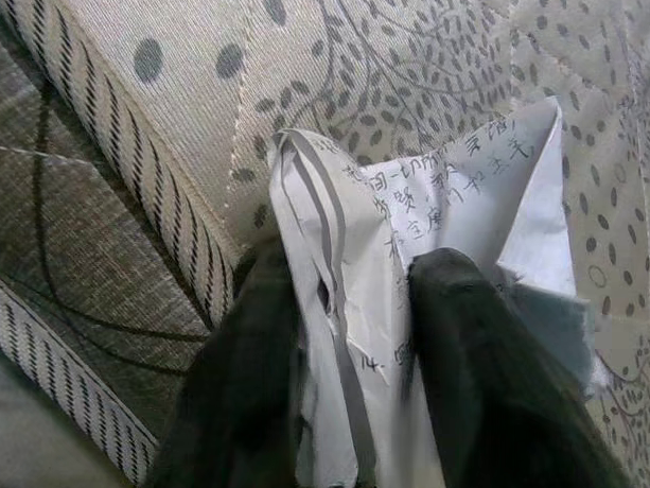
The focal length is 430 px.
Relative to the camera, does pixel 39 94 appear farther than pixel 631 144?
No

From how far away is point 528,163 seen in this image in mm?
103

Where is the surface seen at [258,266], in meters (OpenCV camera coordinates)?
(-0.013, 0.005, 0.087)

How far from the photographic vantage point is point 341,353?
0.074 metres

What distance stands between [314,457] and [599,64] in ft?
0.683

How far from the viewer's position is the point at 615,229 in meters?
0.179

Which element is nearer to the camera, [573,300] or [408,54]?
[573,300]

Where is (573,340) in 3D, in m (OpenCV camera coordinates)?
(0.048, 0.019, 0.083)

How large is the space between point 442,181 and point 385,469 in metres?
0.076

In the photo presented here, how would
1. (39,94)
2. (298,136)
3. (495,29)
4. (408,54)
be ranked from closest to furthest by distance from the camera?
(39,94), (298,136), (408,54), (495,29)

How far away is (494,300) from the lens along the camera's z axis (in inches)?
2.96

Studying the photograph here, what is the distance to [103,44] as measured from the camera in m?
0.079

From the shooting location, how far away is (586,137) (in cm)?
17.6

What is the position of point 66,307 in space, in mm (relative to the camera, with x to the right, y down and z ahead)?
(-53, 13, 88)

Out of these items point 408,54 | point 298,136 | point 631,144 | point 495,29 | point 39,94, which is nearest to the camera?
point 39,94

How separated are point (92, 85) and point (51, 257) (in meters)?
0.034

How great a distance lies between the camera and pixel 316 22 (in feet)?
0.349

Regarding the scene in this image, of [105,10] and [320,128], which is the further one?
[320,128]

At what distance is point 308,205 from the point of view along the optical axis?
8.9cm

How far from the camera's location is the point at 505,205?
0.105 meters

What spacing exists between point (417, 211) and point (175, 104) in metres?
0.068

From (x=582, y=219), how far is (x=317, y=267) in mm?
131

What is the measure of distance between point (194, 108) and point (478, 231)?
73mm
